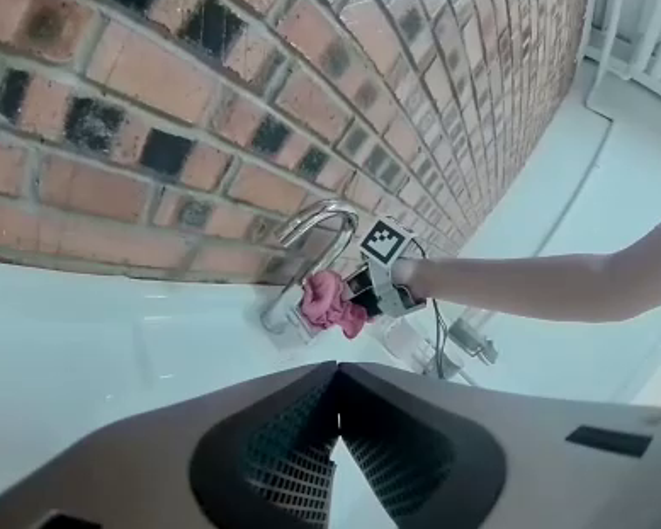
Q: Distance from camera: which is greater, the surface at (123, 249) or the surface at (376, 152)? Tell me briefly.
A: It's the surface at (376, 152).
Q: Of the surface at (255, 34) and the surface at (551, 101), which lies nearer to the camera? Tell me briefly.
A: the surface at (255, 34)
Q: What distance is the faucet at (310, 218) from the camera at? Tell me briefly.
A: I'd say 10.9 inches.
